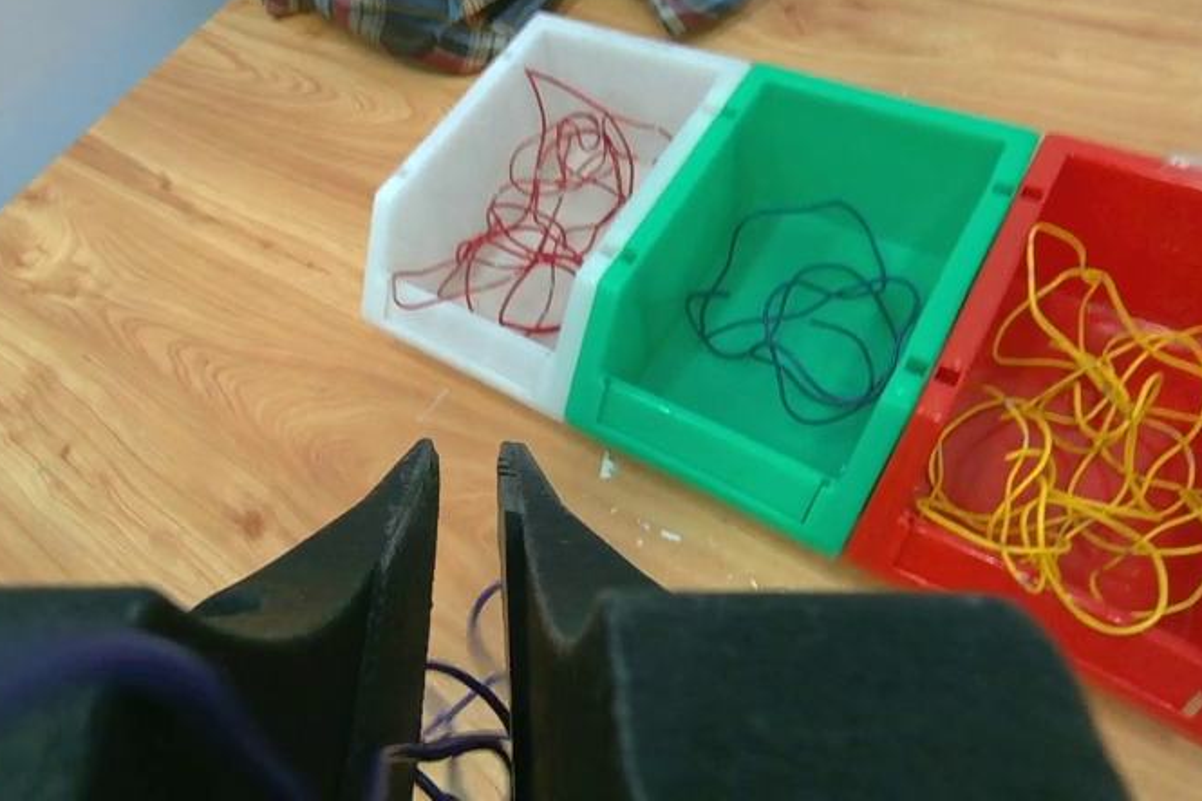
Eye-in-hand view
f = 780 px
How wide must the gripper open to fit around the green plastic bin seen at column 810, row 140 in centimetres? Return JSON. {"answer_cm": 11.9}
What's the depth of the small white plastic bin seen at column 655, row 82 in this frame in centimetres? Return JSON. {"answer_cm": 38.4}
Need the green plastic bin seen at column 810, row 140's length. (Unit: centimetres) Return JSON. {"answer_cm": 18.4}
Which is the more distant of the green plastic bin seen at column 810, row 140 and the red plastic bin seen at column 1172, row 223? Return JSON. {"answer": "green plastic bin"}
